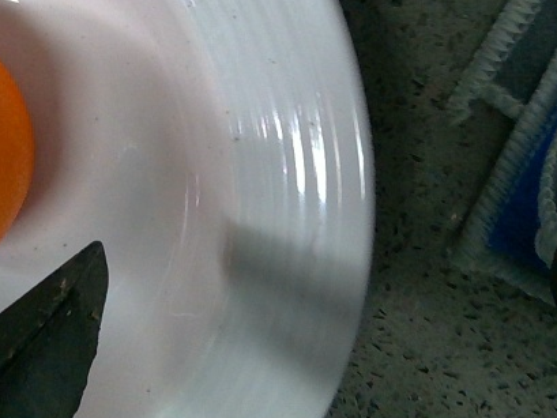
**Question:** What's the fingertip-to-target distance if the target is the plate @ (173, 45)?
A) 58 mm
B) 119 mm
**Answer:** A

